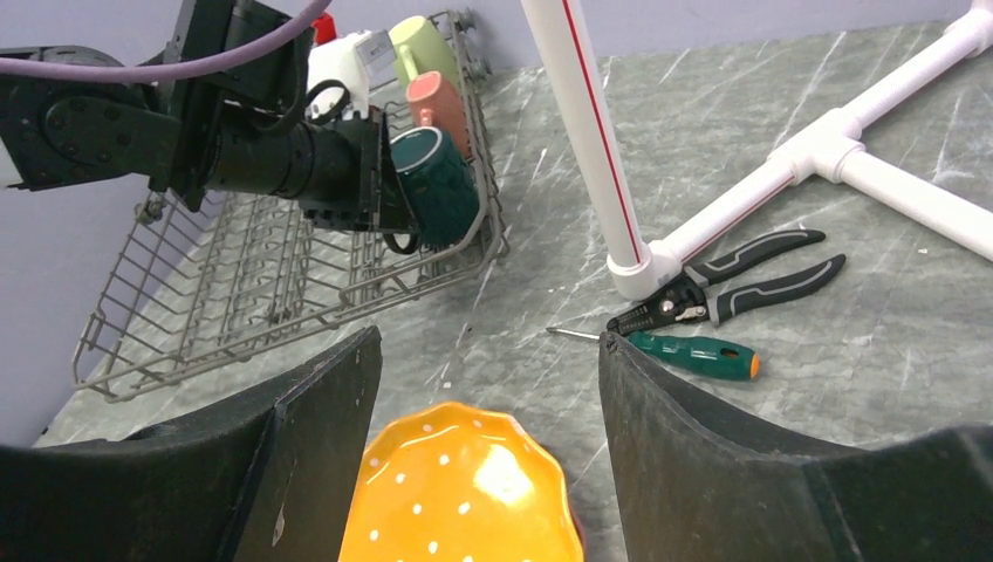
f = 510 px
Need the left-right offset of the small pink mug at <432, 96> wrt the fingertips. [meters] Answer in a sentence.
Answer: Seen from the wrist camera, the small pink mug at <432, 96> is offset from the fingertips by 0.073 meters to the left.
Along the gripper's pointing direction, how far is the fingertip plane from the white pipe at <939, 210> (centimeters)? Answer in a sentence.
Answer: The forward offset of the white pipe at <939, 210> from the gripper's fingertips along the gripper's pointing direction is 17.5 centimeters.
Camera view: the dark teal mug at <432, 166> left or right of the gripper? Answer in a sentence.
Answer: In this image, the dark teal mug at <432, 166> sits on the gripper's left.
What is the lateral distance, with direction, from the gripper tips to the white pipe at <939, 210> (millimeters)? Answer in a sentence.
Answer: The left/right displacement of the white pipe at <939, 210> relative to the tool tip is 300 millimeters to the right.
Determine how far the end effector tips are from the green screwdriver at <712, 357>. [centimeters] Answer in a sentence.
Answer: The green screwdriver at <712, 357> lies roughly 24.0 centimeters from the fingertips.
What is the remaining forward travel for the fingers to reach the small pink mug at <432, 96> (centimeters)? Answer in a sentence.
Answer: Along where the gripper points, the separation between its tips and the small pink mug at <432, 96> is 41.0 centimeters.
